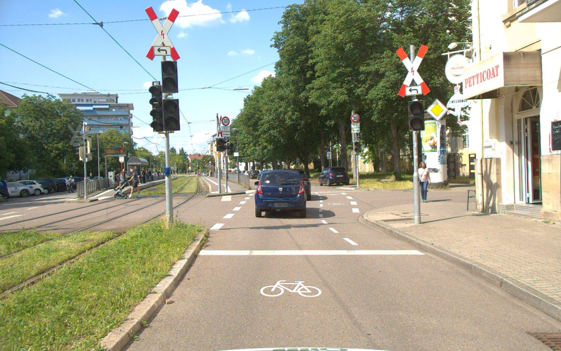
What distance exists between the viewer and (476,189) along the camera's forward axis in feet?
47.8

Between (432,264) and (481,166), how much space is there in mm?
7374

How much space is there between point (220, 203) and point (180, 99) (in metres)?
10.5

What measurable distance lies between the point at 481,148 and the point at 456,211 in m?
1.95

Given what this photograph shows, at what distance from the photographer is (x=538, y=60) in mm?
11153

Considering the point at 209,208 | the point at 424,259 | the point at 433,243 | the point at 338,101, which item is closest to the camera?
the point at 424,259

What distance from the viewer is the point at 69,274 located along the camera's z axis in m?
6.54

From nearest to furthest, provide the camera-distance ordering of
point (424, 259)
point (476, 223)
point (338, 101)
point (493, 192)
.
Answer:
point (424, 259) < point (476, 223) < point (493, 192) < point (338, 101)

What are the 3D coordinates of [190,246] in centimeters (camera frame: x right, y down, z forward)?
(-174, 129, 874)

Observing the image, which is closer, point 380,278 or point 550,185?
point 380,278

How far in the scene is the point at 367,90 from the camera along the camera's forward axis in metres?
33.2

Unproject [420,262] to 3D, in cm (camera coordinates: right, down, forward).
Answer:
(226, 142, 788)

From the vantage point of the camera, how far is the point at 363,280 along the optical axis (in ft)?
21.4

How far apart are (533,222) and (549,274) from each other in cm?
489

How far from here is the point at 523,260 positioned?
284 inches

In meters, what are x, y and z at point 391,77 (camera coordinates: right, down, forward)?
(6.53, -5.53, 28.88)

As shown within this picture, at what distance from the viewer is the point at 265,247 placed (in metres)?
9.27

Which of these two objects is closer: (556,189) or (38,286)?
(38,286)

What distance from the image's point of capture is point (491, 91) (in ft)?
43.4

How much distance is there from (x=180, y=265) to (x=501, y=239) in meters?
6.06

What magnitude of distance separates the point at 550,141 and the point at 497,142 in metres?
2.34

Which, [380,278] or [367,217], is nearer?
[380,278]

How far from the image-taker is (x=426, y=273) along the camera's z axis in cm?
700
